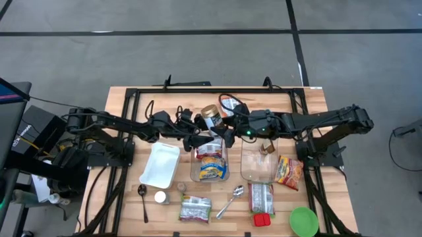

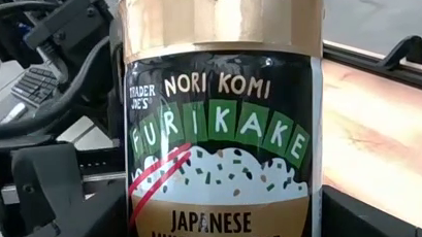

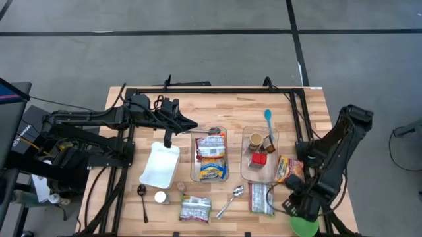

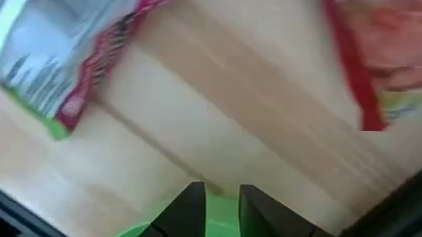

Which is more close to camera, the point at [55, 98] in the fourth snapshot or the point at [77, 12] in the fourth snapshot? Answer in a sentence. In the depth comparison of the point at [55, 98] in the fourth snapshot and the point at [77, 12] in the fourth snapshot, the closer one is the point at [77, 12] in the fourth snapshot.
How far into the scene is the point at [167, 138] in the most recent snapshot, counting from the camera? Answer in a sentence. As far as I can tell, the point at [167, 138] in the most recent snapshot is 19.6 centimetres from the camera.
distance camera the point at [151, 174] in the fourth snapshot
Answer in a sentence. The depth at the point at [151, 174] in the fourth snapshot is 20.5 centimetres.
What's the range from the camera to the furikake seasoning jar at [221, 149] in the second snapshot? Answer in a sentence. As far as I can tell, the furikake seasoning jar at [221, 149] in the second snapshot is 7.6 centimetres from the camera.
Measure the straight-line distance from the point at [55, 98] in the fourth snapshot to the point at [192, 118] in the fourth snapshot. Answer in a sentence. From the point at [55, 98] in the fourth snapshot to the point at [192, 118] in the fourth snapshot it is 7.3 centimetres.
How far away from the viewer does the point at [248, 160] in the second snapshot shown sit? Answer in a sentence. The point at [248, 160] in the second snapshot shown sits 7.7 centimetres from the camera.
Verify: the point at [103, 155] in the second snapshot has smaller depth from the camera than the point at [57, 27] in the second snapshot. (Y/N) Y.
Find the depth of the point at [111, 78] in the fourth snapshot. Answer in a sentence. The point at [111, 78] in the fourth snapshot sits 18.7 centimetres from the camera.
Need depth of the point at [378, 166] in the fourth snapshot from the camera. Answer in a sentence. Relative to the camera, the point at [378, 166] in the fourth snapshot sits at a depth of 18.8 centimetres.
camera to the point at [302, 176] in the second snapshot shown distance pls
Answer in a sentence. From the lens, the point at [302, 176] in the second snapshot shown is about 8.2 centimetres away.
